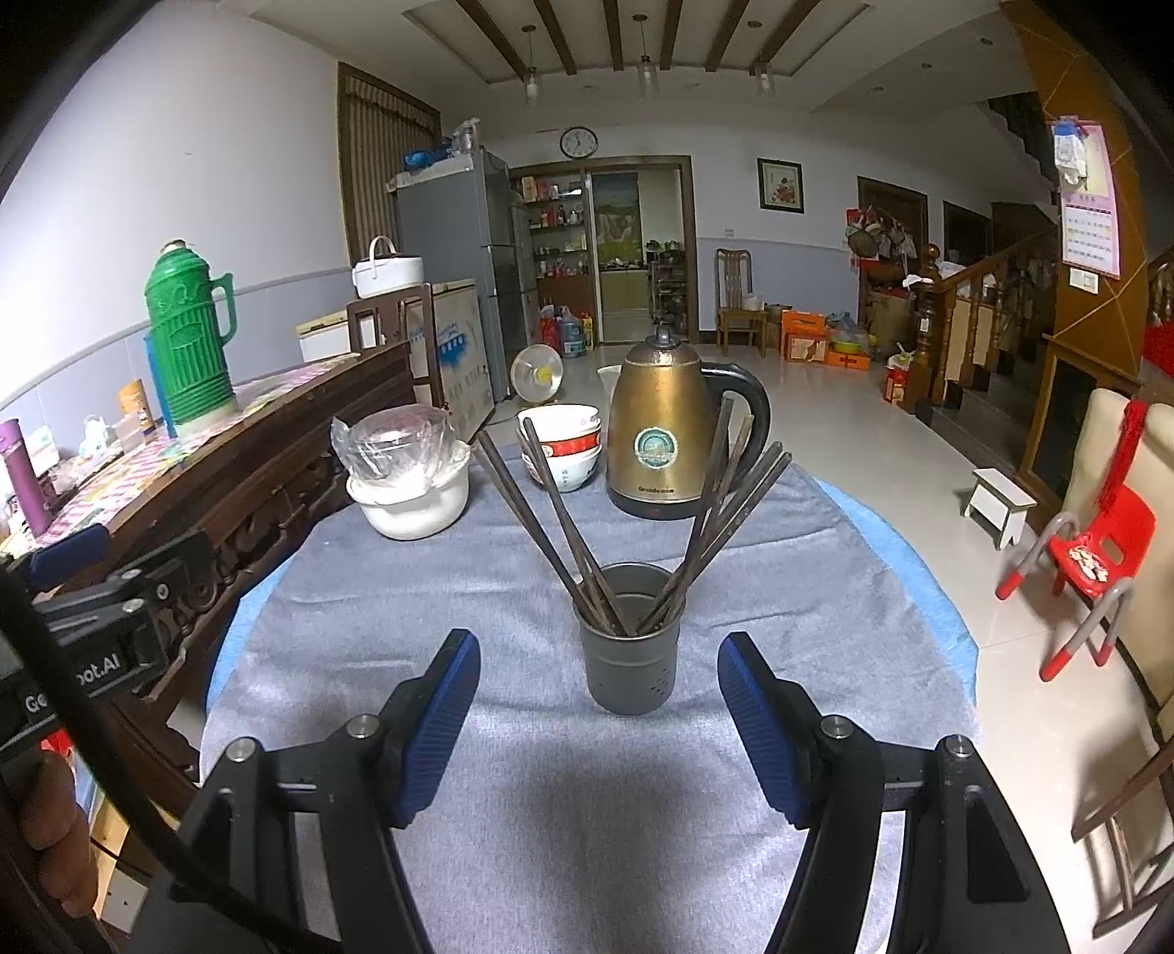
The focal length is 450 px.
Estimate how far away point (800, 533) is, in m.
0.53
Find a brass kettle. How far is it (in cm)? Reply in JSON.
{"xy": [666, 398], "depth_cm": 51.3}
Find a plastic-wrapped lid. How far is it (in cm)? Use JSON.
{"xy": [397, 448], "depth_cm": 51.2}
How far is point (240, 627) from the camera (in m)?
0.43
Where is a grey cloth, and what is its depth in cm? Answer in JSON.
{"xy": [577, 826], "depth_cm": 26.2}
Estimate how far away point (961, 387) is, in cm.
219.9
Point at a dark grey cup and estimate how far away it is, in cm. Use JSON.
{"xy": [629, 674], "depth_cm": 31.0}
